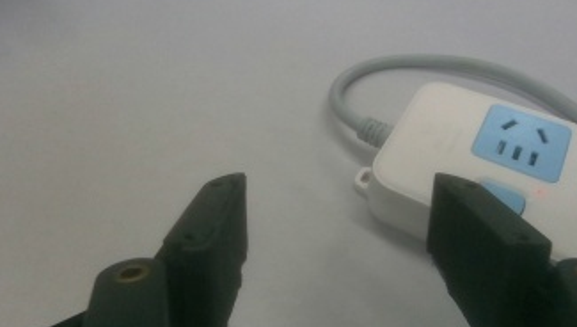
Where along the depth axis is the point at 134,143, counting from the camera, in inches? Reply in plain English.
Around 8.5 in.
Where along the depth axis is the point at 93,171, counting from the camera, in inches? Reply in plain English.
Around 8.1 in.
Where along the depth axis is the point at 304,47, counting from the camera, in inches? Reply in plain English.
Around 10.0 in.
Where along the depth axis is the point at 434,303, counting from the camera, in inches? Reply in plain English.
Around 5.8 in.
